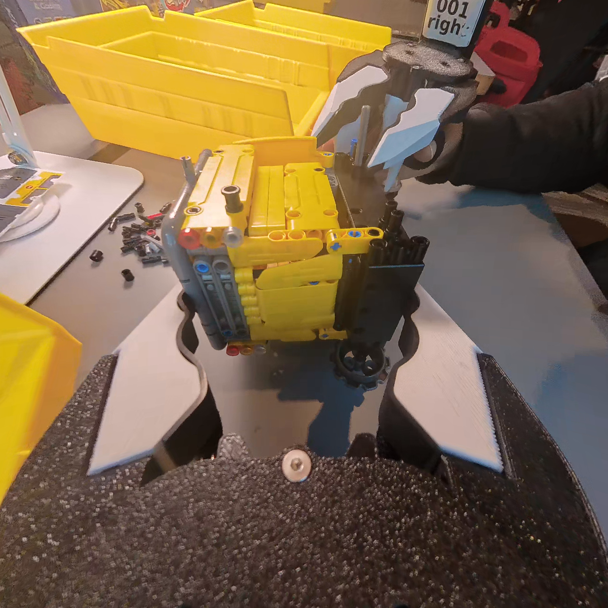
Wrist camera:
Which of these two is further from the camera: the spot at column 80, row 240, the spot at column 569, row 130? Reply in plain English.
That would be the spot at column 569, row 130.
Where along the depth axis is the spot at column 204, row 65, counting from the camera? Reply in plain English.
About 40.5 cm from the camera.
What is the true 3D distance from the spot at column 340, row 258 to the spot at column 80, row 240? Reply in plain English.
It comes to 26.0 cm.
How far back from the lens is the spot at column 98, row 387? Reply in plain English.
7.2 cm from the camera.
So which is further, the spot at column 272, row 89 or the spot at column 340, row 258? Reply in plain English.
I think the spot at column 272, row 89.
